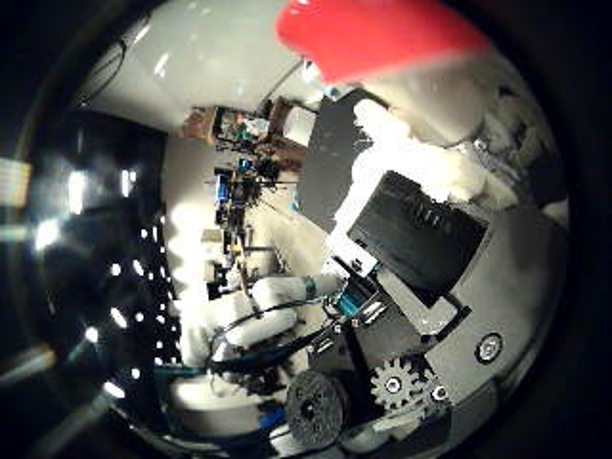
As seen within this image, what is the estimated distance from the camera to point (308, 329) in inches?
70.51

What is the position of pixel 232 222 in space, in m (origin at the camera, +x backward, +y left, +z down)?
(-4.948, 2.633, -0.161)

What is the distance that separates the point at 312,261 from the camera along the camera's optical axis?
184.7cm

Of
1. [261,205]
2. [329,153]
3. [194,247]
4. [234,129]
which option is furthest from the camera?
[194,247]

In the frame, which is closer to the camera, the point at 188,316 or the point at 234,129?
the point at 188,316

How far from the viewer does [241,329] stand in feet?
0.98

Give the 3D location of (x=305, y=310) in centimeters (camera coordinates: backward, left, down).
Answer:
(-190.1, -0.5, 119.8)

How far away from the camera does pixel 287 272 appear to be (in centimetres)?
236.3

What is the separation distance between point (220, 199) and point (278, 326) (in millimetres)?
4925

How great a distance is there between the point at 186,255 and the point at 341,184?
6.88m

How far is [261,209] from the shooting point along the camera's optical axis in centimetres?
376.9

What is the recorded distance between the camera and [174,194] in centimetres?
421.1

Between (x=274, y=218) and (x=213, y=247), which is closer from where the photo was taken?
(x=274, y=218)

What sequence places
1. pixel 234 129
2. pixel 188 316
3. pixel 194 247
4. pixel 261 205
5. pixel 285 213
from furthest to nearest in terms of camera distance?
pixel 194 247 > pixel 261 205 > pixel 285 213 > pixel 234 129 > pixel 188 316

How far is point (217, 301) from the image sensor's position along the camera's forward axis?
370mm

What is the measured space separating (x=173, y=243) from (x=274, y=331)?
6.83 meters

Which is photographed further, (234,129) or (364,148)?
(234,129)

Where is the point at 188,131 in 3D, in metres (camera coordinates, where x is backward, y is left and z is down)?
(-1.420, 1.635, -1.356)

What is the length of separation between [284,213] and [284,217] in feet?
0.23

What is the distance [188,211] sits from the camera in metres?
4.60

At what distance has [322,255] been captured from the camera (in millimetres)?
1712

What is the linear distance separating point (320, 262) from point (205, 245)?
5.47m

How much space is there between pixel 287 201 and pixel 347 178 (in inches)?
83.43
